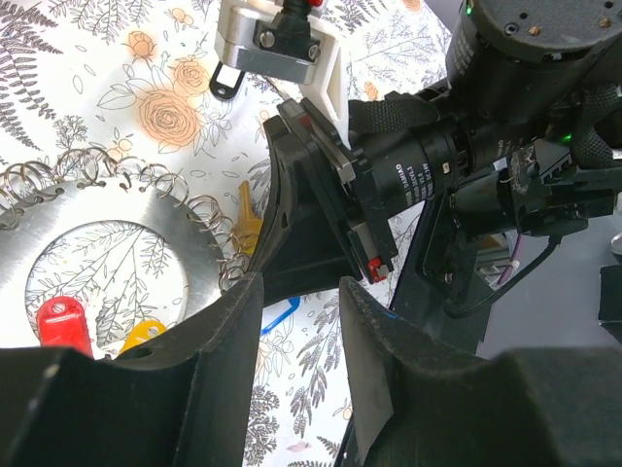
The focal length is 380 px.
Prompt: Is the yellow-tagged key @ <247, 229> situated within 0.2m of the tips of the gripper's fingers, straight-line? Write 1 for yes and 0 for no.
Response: 1

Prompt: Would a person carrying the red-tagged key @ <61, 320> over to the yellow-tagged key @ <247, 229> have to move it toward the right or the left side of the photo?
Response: right

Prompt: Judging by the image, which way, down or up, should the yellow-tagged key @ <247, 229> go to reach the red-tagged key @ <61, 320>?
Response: down

